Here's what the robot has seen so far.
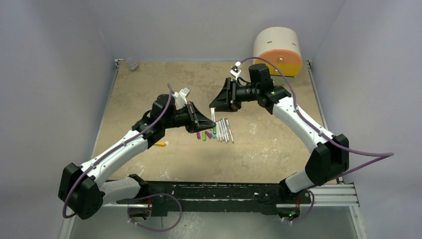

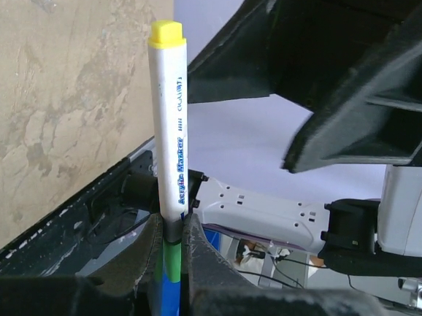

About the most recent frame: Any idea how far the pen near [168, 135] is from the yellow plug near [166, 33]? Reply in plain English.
Just about 0.035 m.

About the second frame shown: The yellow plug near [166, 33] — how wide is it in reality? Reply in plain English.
0.010 m

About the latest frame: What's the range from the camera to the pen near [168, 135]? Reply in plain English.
The depth is 0.116 m.

